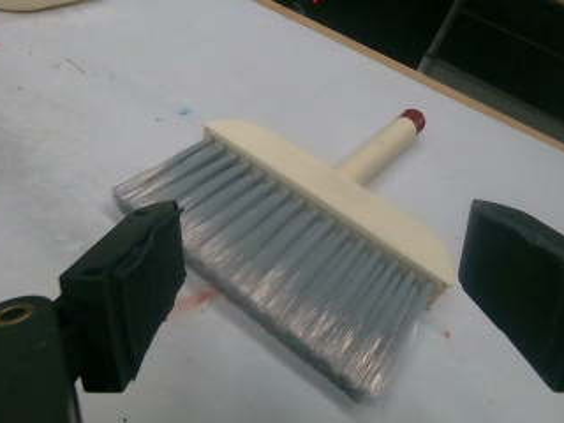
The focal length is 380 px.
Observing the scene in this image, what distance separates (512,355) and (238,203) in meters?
0.16

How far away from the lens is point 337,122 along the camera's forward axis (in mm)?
314

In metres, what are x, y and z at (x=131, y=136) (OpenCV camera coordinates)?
(-0.091, -0.046, 0.235)

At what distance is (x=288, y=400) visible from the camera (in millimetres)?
149

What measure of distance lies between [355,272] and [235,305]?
58 millimetres

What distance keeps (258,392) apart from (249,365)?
0.01m

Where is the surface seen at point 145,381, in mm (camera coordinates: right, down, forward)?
(-50, 62, 141)

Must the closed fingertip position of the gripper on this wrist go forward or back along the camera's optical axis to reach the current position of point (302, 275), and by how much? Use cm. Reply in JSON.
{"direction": "forward", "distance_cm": 6.3}

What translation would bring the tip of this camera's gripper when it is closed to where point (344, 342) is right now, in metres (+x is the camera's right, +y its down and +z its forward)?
(0.014, 0.048, 0.046)

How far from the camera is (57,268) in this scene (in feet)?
0.53

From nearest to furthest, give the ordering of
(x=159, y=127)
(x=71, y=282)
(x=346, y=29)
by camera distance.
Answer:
1. (x=71, y=282)
2. (x=159, y=127)
3. (x=346, y=29)

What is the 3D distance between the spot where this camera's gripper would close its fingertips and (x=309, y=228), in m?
0.08

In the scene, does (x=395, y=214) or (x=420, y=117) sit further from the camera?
(x=420, y=117)

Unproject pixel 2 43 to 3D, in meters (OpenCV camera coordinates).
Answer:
(-0.196, -0.118, 0.272)

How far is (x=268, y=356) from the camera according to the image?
159 millimetres

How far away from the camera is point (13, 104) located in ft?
0.75

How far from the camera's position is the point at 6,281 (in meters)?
0.15

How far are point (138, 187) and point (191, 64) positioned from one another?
17.0 cm

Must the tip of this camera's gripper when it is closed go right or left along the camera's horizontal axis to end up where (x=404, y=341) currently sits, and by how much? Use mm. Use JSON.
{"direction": "right", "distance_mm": 42}

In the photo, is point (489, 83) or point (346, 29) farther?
point (346, 29)

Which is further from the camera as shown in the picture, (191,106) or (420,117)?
(420,117)

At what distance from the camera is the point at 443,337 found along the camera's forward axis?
0.623 ft

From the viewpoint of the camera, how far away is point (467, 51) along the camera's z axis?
148.0 cm

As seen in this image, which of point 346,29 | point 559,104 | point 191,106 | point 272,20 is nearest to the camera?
point 191,106

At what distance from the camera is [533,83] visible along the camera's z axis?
4.619 ft

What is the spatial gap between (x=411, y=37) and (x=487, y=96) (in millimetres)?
400

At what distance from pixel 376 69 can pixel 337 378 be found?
36.4cm
